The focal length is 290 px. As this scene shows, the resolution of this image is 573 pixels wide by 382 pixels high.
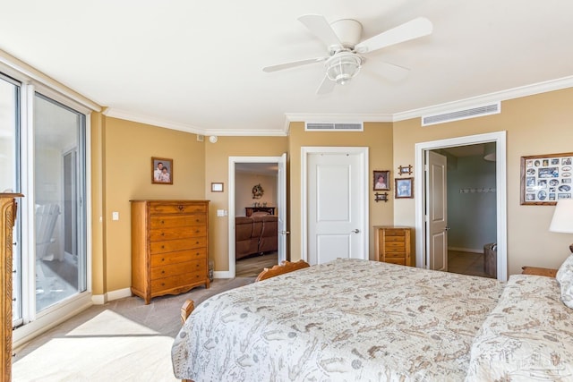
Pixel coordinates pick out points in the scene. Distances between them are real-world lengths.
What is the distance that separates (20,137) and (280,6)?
8.84ft

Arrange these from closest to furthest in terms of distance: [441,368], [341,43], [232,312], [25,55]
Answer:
1. [441,368]
2. [232,312]
3. [341,43]
4. [25,55]

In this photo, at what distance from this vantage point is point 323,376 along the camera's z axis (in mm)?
1071

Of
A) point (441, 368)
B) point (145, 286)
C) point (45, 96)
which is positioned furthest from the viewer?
point (145, 286)

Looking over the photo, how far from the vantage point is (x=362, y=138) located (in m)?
3.99

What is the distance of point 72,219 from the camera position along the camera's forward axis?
11.1ft

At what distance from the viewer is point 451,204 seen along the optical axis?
23.7 ft

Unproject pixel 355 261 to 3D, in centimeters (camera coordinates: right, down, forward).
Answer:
(64, 65, 264)

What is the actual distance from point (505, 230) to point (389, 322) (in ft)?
8.57

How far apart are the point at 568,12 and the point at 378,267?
2103mm

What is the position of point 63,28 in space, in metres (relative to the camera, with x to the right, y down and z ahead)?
(-1.50, -1.10, 1.93)

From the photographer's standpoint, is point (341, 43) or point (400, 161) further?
point (400, 161)

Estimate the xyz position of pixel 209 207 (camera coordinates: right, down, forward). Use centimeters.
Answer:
(-127, 28, 476)

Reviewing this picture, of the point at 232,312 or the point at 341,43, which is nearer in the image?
the point at 232,312

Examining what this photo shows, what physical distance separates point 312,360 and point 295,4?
1853 mm

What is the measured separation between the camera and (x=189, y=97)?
3264mm

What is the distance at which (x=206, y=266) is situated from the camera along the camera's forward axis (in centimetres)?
419

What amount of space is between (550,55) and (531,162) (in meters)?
1.12

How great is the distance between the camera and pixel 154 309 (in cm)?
341

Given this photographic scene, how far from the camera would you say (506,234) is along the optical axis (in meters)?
3.12

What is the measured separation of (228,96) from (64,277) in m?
2.78

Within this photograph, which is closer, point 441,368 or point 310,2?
point 441,368

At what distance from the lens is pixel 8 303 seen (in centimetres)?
137
